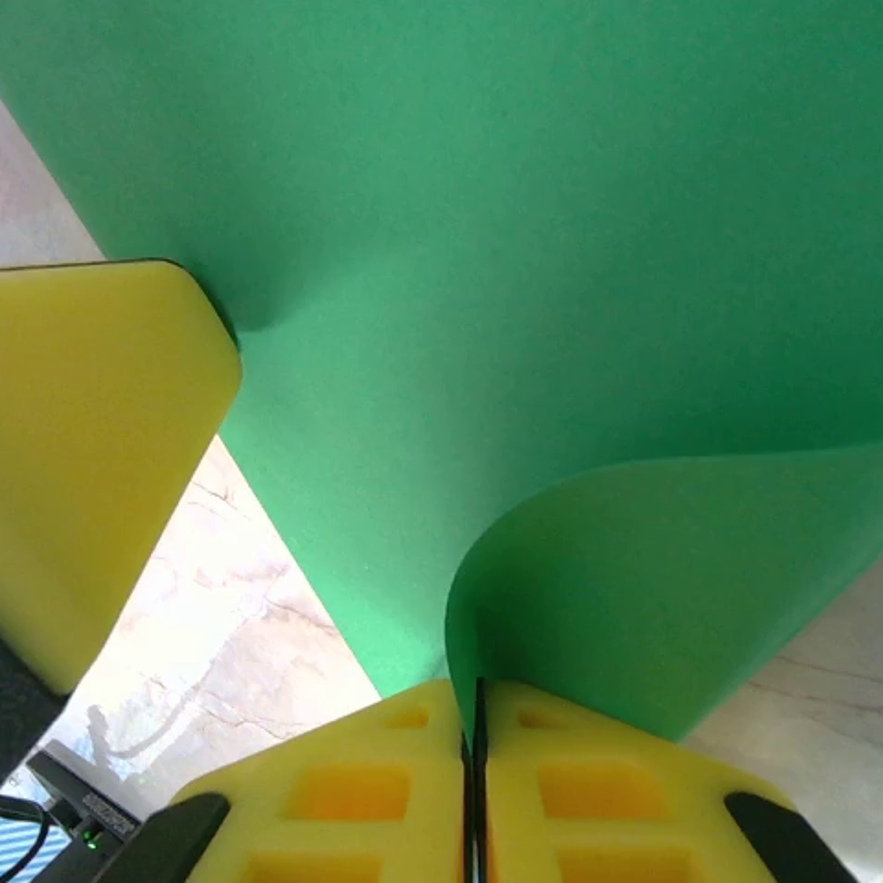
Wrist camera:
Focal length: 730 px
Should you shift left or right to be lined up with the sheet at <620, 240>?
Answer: Right
